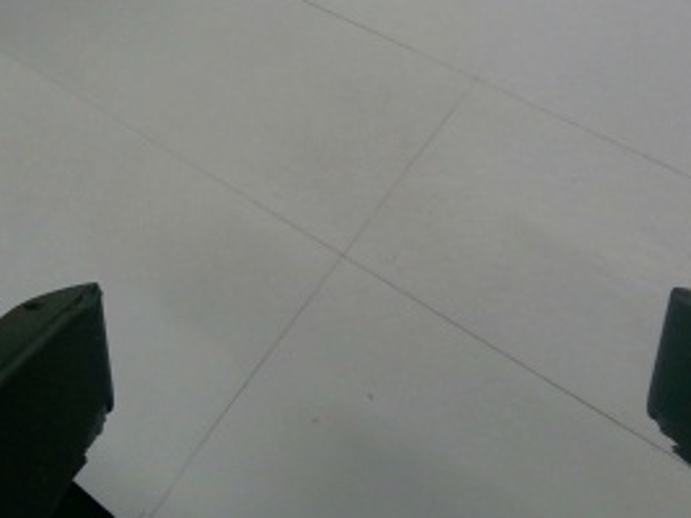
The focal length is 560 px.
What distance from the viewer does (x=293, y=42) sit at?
241mm

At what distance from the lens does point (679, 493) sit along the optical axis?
0.534 ft

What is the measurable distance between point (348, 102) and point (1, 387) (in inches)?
7.28

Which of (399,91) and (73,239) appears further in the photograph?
(399,91)

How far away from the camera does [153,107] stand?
0.23 meters

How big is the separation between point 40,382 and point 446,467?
5.05 inches

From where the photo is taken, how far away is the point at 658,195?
203 mm

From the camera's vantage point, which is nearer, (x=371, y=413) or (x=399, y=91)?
(x=371, y=413)

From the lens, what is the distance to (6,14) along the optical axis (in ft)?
0.84

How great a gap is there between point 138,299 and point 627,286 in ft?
0.55

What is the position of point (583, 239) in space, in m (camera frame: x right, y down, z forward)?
(0.082, -0.007, 0.198)

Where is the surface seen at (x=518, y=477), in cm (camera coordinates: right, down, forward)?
(5.1, 6.5, 16.7)

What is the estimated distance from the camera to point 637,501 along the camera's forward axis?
6.40 inches

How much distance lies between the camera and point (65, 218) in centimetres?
21.0

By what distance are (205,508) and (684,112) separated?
221mm

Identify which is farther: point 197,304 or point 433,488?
point 197,304

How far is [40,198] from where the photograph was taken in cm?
21.4

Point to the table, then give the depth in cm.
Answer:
(399, 200), 20.7 cm
